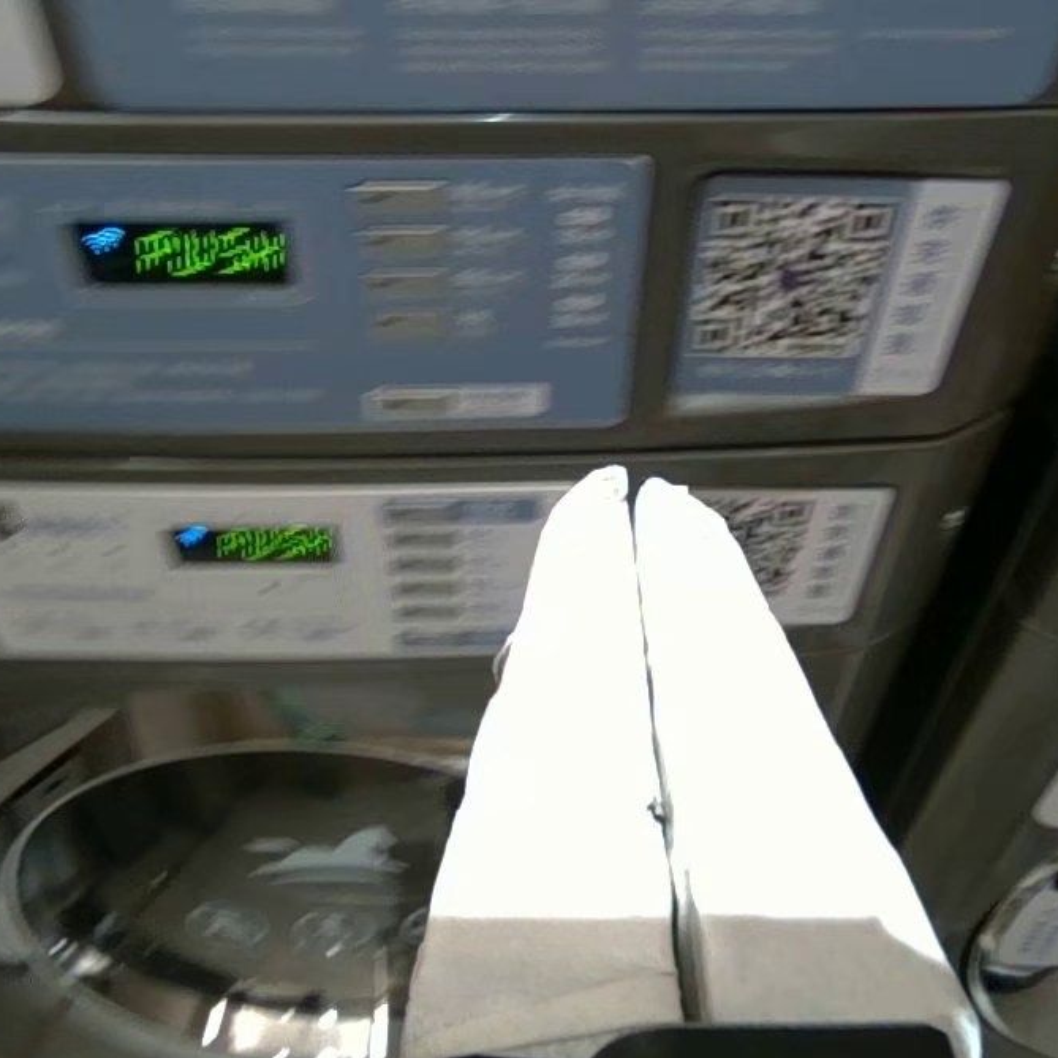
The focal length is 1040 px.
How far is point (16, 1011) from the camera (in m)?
0.863
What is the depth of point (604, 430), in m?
0.404
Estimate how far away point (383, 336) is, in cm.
36.6
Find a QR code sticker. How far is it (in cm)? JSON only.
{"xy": [791, 258], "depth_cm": 35.8}
